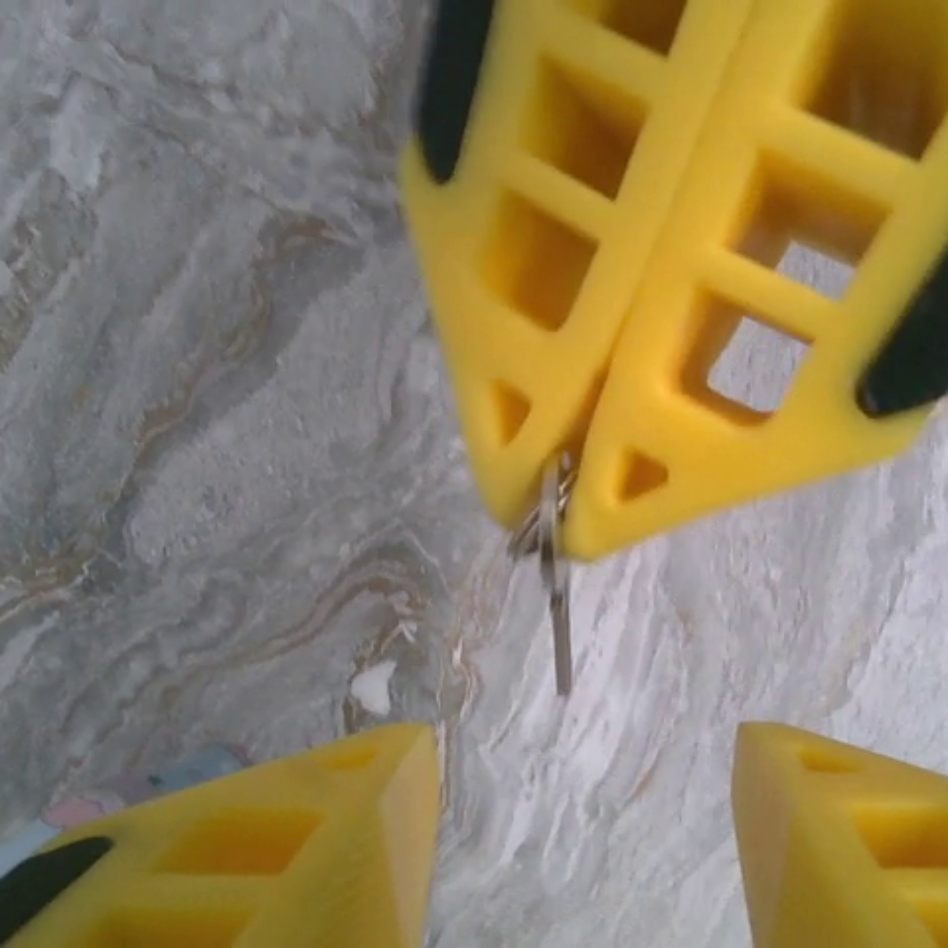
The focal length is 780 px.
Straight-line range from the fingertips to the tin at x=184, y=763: twenty-six centimetres.
